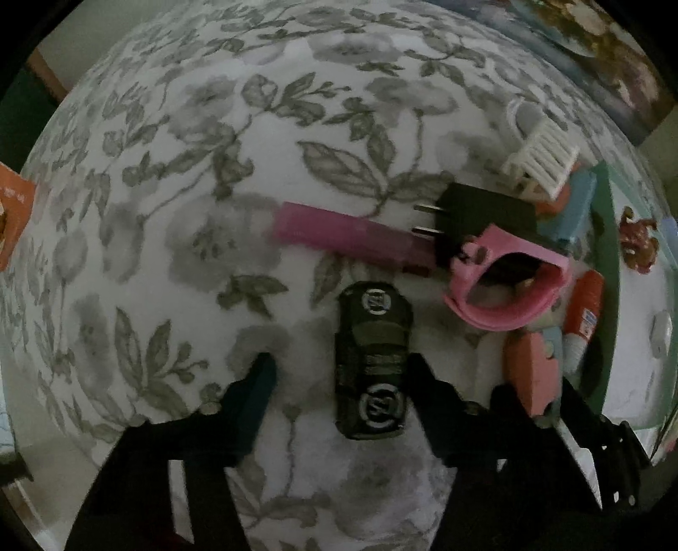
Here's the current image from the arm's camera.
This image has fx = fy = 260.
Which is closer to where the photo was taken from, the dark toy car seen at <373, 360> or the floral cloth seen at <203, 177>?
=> The dark toy car sits closer.
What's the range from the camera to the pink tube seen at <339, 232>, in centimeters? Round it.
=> 12 centimeters from the camera.
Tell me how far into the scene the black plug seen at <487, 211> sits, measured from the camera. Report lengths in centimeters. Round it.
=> 10 centimeters, roughly.
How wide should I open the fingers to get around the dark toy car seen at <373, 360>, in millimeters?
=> Around 31 millimeters across.
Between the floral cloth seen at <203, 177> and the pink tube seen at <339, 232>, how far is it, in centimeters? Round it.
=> The distance is about 9 centimeters.
